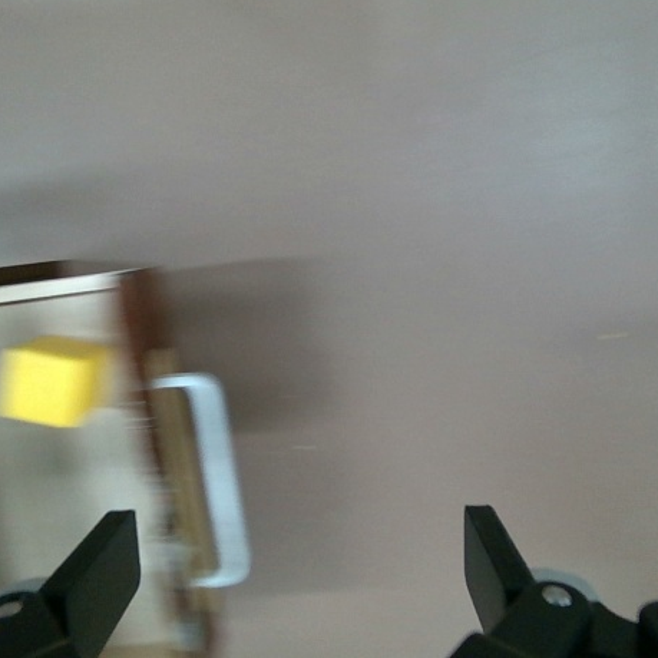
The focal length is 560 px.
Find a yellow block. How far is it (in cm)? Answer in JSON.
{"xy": [53, 374], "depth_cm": 38.5}
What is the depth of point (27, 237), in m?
0.535
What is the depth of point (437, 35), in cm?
48.8
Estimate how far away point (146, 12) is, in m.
0.495
